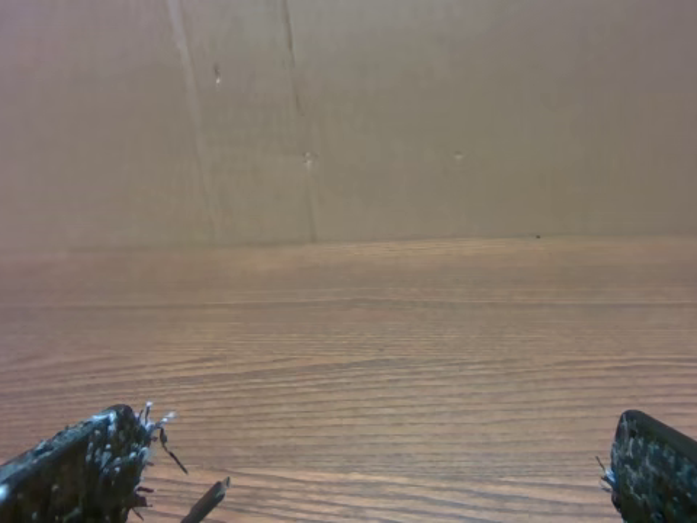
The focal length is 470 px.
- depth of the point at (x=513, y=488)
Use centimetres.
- 27.8 centimetres.
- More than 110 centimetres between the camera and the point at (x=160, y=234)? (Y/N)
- N.
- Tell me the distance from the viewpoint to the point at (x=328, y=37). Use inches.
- 21.6 inches.
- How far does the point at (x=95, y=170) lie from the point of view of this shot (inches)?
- 26.6 inches.
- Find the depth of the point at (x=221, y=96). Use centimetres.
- 60.2 centimetres.
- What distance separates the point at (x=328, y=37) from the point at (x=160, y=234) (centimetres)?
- 36.6 centimetres.
